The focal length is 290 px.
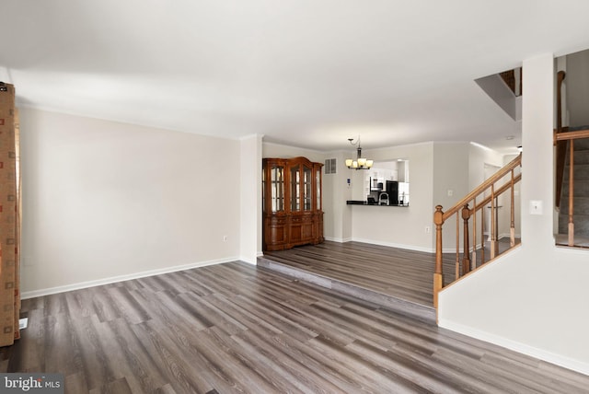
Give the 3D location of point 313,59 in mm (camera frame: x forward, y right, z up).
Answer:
(2498, 160, 1169)

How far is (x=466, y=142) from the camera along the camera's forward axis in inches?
245

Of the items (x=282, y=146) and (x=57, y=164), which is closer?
(x=57, y=164)

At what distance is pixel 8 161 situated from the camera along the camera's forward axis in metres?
2.75

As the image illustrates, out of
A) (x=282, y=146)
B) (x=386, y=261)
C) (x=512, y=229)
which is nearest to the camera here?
(x=512, y=229)

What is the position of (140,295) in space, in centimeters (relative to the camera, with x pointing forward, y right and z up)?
(397, -208, -134)

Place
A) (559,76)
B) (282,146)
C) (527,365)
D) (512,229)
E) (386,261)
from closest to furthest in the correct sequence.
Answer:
1. (527,365)
2. (512,229)
3. (559,76)
4. (386,261)
5. (282,146)

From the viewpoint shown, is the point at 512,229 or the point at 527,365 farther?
the point at 512,229

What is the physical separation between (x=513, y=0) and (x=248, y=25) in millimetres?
1636

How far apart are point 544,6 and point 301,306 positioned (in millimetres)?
3433

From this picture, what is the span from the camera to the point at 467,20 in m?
1.94

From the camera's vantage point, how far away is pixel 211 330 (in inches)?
118

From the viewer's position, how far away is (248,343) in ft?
8.97

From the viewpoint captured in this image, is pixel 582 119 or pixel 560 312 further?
pixel 582 119

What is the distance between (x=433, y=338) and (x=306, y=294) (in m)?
1.70

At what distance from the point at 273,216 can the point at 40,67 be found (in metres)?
4.30

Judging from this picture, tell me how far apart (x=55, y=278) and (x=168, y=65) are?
11.4 feet

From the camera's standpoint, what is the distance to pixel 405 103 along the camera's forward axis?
12.0 ft

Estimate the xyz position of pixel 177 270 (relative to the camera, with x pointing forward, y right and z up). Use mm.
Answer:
(5199, -2074, -1294)

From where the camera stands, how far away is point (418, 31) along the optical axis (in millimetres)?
2074

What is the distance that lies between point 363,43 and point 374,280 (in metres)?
3.11

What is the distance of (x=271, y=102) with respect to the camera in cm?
364

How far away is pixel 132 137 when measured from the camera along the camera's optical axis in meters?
4.71
